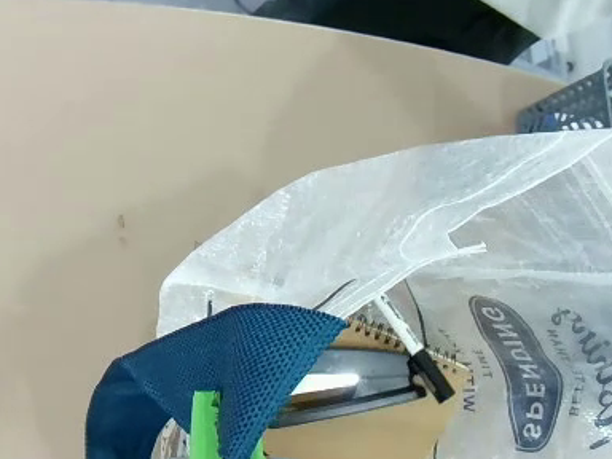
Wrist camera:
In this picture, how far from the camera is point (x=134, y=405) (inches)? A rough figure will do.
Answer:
7 in
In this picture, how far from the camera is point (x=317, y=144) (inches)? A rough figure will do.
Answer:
18 in
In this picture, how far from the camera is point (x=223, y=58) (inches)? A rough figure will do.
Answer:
17 in
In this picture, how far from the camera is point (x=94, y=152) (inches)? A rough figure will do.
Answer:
15 in
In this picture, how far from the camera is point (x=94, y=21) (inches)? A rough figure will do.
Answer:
15 in
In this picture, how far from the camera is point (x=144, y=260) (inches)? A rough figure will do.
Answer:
15 in
